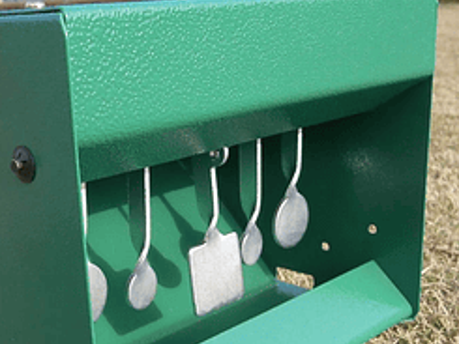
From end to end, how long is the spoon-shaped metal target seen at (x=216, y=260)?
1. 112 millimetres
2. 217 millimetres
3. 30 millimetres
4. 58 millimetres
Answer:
1.
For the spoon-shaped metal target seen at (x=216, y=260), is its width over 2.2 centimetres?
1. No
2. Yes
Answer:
2.
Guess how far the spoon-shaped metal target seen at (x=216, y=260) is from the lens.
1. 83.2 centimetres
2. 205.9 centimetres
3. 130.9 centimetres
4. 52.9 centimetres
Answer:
1.
